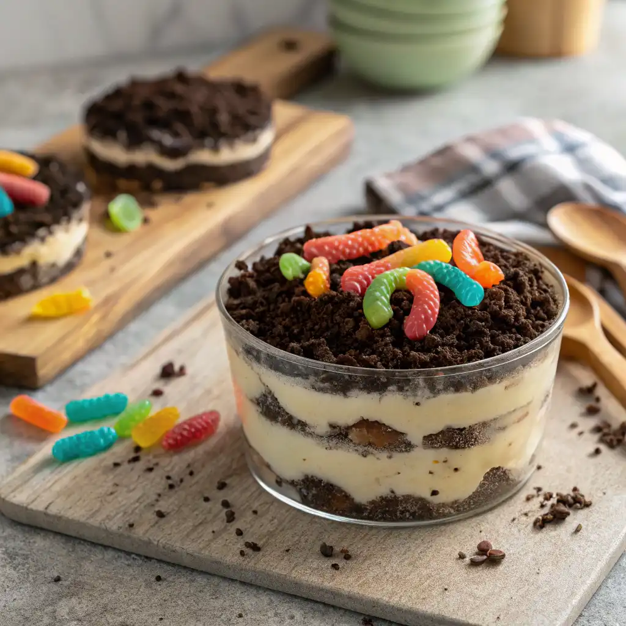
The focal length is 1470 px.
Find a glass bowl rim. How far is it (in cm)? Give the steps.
Position in the image: (420, 371)
Edges: (215, 298), (568, 304)
Size in pixels = √((568 - 215)² + (304 - 298)²) = 353 px
Real size ≈ 14.8 cm
Depth = focal length × real size / size in pixels = 1470 × 14.8 / 353 = 61.6 cm
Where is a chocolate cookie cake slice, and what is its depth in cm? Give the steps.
Position in the image: (178, 133)
Edges: (86, 139), (272, 126)
Size in pixels = √((272 - 86)² + (139 - 126)²) = 186 px
Real size ≈ 11.9 cm
Depth = focal length × real size / size in pixels = 1470 × 11.9 / 186 = 94.0 cm
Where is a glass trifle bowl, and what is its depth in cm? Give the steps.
Position in the image: (384, 406)
Edges: (234, 386), (549, 391)
Size in pixels = √((549 - 234)² + (391 - 386)²) = 315 px
Real size ≈ 13.2 cm
Depth = focal length × real size / size in pixels = 1470 × 13.2 / 315 = 61.6 cm
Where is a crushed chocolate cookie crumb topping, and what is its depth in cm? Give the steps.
Position in the image: (389, 343)
Edges: (228, 310), (556, 315)
Size in pixels = √((556 - 228)² + (315 - 310)²) = 328 px
Real size ≈ 13.8 cm
Depth = focal length × real size / size in pixels = 1470 × 13.8 / 328 = 61.8 cm
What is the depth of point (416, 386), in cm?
59.1
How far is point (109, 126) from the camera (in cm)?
93.3
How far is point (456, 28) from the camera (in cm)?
105.5
